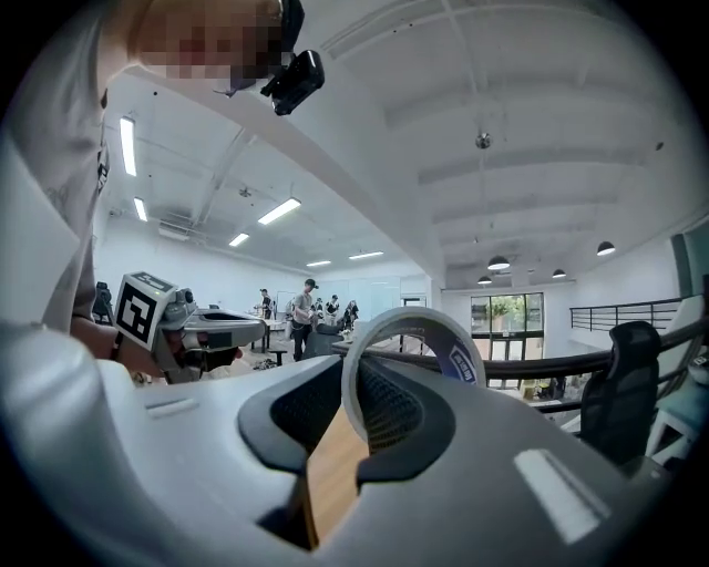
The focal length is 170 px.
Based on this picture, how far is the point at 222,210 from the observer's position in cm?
398.5

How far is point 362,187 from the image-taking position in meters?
1.29

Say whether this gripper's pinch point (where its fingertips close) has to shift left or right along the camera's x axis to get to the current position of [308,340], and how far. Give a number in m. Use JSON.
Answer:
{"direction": "left", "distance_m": 0.573}

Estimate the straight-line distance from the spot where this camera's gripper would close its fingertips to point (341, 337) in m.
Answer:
2.06

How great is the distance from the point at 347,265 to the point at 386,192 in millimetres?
5149

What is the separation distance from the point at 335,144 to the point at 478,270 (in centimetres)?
731.2

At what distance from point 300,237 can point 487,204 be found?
5.87m

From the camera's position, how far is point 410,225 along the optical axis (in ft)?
8.09

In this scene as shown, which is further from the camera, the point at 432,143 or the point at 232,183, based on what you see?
the point at 232,183

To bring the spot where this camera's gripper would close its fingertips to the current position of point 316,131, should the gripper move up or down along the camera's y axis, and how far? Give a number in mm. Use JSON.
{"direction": "up", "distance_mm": 990}

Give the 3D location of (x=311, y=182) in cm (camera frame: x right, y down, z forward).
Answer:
(-85.8, -204.2, 318.7)

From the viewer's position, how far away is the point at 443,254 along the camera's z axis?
6179 mm

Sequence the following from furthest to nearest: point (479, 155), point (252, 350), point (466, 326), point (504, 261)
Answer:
point (466, 326), point (252, 350), point (504, 261), point (479, 155)

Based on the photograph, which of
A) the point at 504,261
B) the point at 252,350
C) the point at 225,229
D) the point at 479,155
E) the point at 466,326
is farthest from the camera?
the point at 466,326

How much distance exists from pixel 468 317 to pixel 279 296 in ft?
26.02

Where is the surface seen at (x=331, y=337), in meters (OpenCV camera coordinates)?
(-0.268, 0.737, 2.066)

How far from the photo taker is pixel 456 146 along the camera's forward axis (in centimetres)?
205.9

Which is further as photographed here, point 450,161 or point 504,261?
point 504,261

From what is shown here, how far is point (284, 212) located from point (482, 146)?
10.043 ft

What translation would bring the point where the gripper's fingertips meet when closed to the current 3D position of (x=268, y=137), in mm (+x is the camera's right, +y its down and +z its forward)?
(-498, -903, 660)

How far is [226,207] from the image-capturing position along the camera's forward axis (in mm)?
3875

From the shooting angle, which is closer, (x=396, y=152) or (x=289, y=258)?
(x=396, y=152)

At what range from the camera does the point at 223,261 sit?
5.28 metres

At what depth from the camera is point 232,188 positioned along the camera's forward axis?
314.6 centimetres

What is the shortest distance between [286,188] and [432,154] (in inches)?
119.41

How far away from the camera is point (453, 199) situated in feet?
11.07

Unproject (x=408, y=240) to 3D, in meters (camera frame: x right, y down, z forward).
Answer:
(0.798, -0.557, 2.323)
